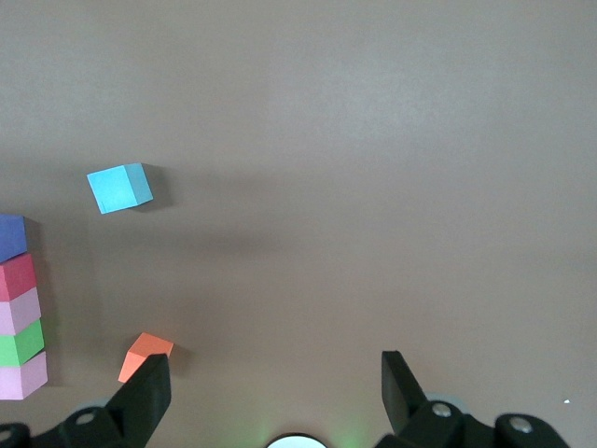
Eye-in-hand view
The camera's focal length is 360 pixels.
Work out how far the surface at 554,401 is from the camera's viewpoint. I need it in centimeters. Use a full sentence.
Relative to the camera, the surface at 554,401 sits at a depth of 66.6 cm.
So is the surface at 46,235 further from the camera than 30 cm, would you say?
Yes.
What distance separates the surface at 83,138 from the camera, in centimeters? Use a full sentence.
The distance between the lens and the surface at 83,138 is 57.0 cm.
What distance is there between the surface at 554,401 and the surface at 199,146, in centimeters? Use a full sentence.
Going straight from the surface at 554,401 to the surface at 199,146 covers 78.4 cm.
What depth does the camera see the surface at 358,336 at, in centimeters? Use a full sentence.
The z-distance from the camera to the surface at 358,336 is 64.5 cm.
